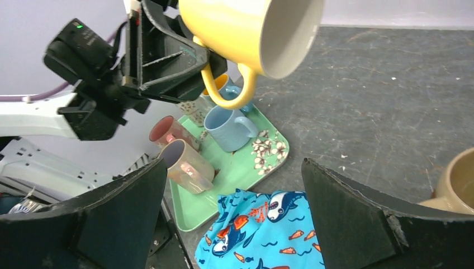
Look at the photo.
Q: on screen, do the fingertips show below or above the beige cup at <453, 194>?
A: above
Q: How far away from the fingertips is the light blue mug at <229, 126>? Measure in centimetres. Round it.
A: 41
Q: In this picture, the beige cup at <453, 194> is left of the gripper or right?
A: right
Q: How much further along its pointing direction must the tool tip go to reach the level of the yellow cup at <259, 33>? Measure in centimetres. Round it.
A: 6
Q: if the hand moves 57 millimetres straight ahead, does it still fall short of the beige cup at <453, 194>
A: no
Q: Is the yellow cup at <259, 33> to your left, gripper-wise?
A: no
